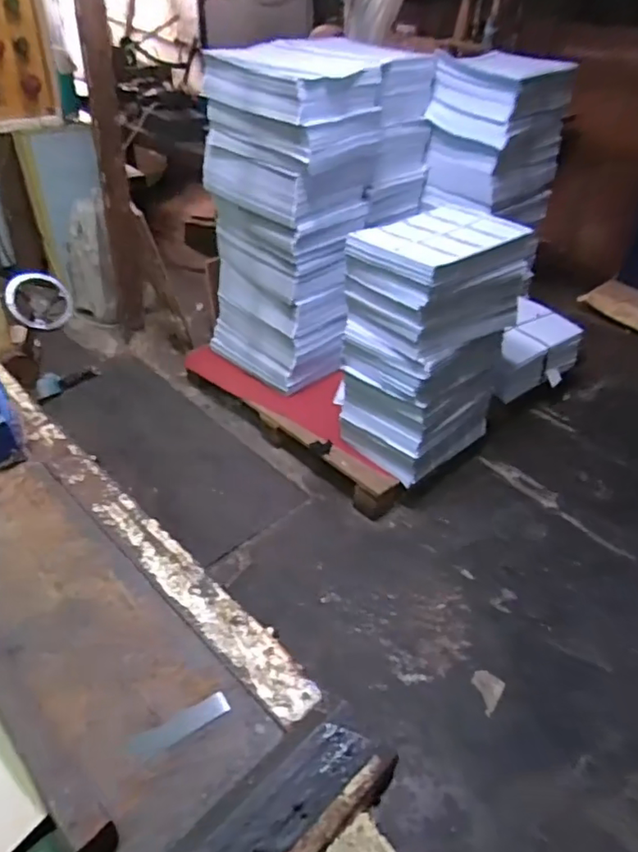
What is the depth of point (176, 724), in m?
0.61
